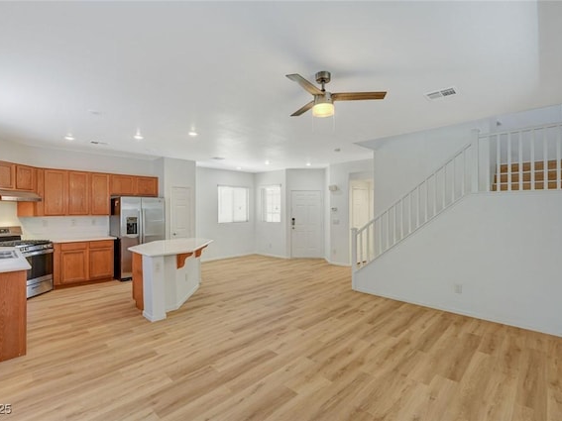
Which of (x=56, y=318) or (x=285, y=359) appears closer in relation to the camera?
(x=285, y=359)

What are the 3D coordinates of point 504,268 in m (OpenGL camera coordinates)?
(2.88, -0.76, -3.70)

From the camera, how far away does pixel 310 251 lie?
27.4 feet

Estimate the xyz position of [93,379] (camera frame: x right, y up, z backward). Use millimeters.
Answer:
(-1629, -1470, -2358)

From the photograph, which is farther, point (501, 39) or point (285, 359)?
point (285, 359)

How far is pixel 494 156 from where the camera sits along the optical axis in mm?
4795

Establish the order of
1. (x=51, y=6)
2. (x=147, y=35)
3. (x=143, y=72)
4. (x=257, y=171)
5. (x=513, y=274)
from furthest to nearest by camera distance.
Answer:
(x=257, y=171)
(x=513, y=274)
(x=143, y=72)
(x=147, y=35)
(x=51, y=6)

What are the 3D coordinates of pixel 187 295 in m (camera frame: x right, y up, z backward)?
(-1.53, -1.39, -4.50)

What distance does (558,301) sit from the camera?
3371 millimetres

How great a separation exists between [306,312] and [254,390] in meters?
1.84

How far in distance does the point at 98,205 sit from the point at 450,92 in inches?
250

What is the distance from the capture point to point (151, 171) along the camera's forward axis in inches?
264

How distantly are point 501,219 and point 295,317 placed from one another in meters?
2.99

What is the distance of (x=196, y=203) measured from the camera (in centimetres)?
756

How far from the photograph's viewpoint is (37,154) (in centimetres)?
518

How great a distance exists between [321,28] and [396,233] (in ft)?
13.3

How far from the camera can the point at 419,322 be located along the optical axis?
3.72 meters

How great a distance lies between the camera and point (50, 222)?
5323 millimetres

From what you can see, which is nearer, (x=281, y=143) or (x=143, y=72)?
(x=143, y=72)

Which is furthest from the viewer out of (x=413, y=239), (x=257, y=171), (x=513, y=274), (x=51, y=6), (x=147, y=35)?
(x=257, y=171)

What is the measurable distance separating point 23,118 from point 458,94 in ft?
17.7

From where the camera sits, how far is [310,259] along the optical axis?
8.23 m

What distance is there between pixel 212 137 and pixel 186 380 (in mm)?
3543
